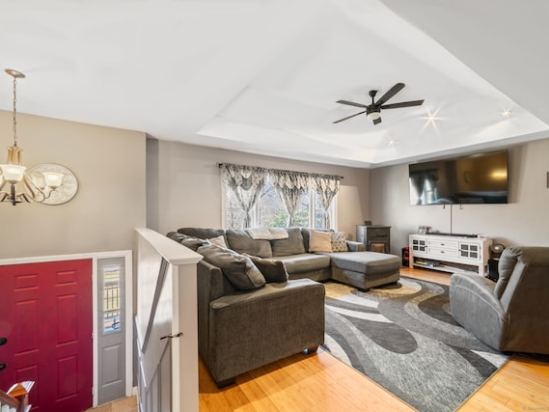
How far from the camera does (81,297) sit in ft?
8.94

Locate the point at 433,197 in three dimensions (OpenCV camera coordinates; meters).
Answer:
(3.37, -0.18, 5.26)

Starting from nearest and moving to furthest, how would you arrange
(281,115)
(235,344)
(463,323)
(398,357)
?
(235,344) → (398,357) → (463,323) → (281,115)

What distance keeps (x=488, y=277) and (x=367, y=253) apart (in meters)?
2.14

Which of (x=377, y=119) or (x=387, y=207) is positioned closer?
(x=377, y=119)

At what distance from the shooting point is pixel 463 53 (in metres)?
1.76

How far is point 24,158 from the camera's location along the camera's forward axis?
8.27 ft

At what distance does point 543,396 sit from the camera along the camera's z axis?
5.85 ft

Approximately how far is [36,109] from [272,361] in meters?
3.46

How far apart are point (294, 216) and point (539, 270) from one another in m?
3.65

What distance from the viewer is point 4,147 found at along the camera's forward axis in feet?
8.03

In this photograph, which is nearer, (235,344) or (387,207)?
(235,344)

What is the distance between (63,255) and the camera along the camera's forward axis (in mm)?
2651

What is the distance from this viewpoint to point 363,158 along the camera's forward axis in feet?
18.9

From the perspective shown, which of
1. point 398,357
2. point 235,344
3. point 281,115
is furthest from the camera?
point 281,115

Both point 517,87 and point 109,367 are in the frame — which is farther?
point 109,367

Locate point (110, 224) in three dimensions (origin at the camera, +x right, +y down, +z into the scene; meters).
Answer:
(-2.05, 0.23, 2.93)

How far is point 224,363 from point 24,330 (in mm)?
2328

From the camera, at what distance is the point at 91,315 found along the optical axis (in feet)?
9.06

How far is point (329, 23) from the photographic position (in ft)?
5.92

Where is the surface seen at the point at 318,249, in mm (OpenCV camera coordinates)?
(860, 856, 4772)

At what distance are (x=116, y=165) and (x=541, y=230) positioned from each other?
6576 millimetres

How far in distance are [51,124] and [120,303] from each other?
224 centimetres
